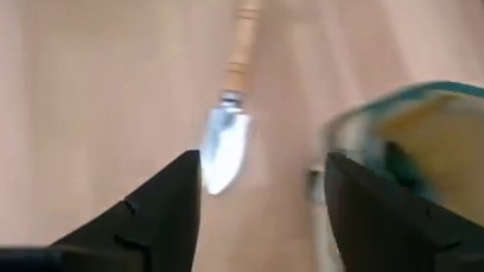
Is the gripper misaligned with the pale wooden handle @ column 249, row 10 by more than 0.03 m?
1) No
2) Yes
1
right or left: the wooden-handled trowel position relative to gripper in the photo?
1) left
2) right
1
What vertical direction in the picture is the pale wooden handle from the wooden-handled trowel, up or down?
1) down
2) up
2
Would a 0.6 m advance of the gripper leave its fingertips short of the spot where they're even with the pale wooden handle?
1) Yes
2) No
2
